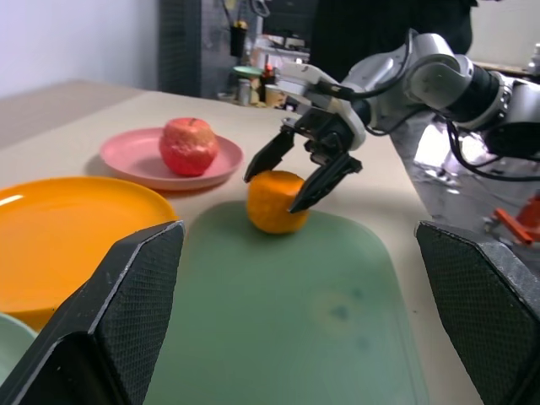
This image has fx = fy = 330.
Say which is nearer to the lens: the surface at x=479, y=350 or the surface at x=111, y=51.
surface at x=479, y=350
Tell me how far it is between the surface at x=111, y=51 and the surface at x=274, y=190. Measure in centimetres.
89
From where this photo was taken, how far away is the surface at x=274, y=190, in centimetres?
33
